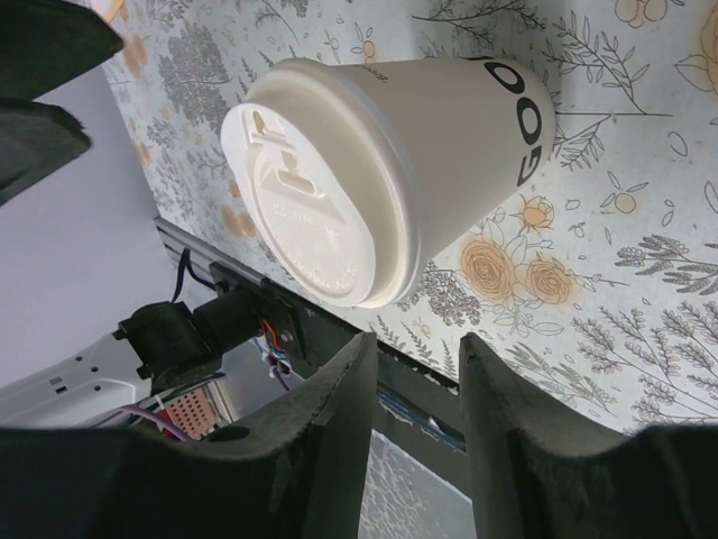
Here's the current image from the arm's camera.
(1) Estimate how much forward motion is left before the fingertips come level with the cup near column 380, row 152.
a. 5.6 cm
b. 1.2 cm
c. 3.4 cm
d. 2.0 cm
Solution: c.
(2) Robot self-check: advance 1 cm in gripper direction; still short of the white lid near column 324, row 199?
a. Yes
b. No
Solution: a.
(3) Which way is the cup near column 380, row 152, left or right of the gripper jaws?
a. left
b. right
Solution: a.
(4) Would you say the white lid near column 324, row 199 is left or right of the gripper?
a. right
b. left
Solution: b.
